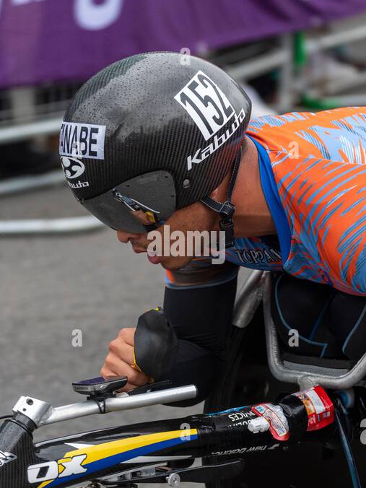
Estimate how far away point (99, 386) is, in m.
2.850
